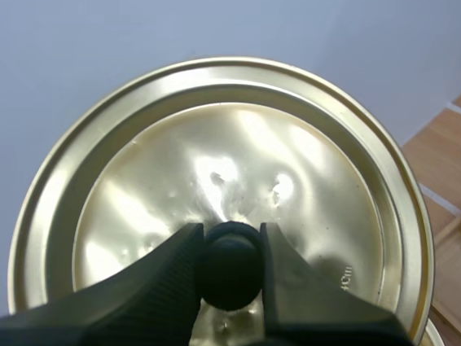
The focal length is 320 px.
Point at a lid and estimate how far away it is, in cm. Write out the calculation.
Pixel: (250, 141)
Edges: (36, 177), (425, 207)
Span in pixels = √((425 − 36)² + (207 − 177)²) = 390 px
Actual span ≈ 17.5 cm
Distance from the camera = focal length × actual span ÷ span in pixels = 320 × 17.5 ÷ 390 = 14.4 cm
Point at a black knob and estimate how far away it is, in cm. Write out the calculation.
Pixel: (230, 265)
Edges: (218, 308), (245, 225)
Span in pixels = √((245 − 218)² + (308 − 225)²) = 87 px
Actual span ≈ 3.1 cm
Distance from the camera = focal length × actual span ÷ span in pixels = 320 × 3.1 ÷ 87 = 11.4 cm
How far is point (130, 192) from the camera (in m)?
0.150
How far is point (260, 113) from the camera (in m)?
0.157
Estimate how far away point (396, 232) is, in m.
0.145
